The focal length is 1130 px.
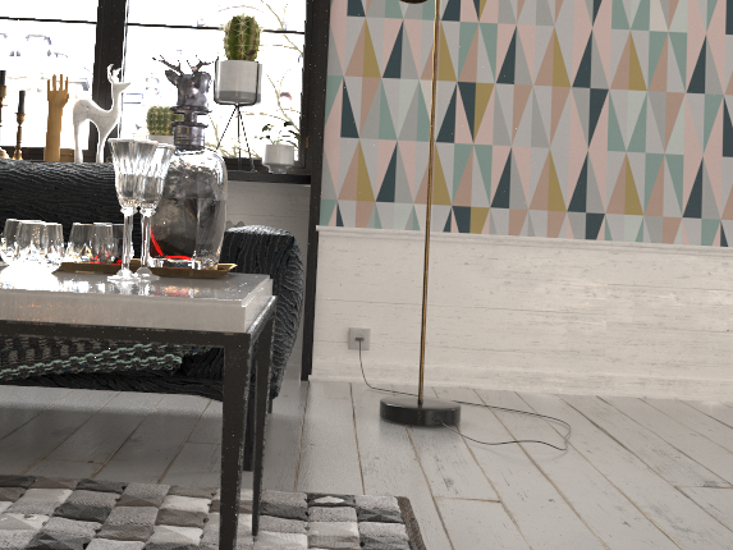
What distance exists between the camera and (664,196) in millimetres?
4500

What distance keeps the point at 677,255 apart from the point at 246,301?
3.22 metres

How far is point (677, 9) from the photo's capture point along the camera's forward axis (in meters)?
4.47

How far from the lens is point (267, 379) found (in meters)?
2.22

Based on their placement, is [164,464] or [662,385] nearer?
[164,464]

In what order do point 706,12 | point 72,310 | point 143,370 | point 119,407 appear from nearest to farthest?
1. point 72,310
2. point 143,370
3. point 119,407
4. point 706,12

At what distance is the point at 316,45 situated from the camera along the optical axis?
15.2ft

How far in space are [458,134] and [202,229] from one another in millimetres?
2570

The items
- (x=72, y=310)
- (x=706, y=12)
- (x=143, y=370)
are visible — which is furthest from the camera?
(x=706, y=12)

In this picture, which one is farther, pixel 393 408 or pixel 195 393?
pixel 393 408

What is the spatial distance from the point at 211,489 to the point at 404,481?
51 cm

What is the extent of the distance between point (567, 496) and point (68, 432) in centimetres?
135

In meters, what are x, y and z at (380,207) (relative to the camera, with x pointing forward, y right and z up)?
(4.47, 0.06, 0.26)

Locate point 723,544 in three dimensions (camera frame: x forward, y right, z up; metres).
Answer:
(2.46, 0.73, -0.55)

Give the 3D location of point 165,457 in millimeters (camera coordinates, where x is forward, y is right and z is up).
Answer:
(2942, -512, -459)

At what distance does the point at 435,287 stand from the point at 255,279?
8.16ft

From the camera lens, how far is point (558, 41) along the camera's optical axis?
446 centimetres

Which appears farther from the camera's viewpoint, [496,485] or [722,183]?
[722,183]

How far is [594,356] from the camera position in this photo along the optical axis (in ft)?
14.8

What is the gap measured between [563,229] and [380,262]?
730 mm

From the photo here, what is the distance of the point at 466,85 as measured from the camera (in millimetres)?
4455

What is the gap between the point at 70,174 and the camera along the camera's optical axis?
335cm

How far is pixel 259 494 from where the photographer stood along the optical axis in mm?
2231
